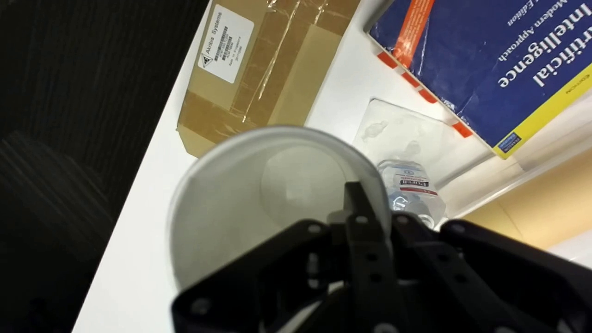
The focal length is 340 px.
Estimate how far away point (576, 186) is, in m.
0.41
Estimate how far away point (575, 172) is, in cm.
41.3
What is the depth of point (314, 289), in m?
0.12
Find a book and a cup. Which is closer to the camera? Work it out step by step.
Book: at (496, 53), depth ≈ 38.2 cm
Cup: at (266, 181), depth ≈ 20.6 cm
Compare the depths: 20.6 < 38.2
Closer to the camera: cup
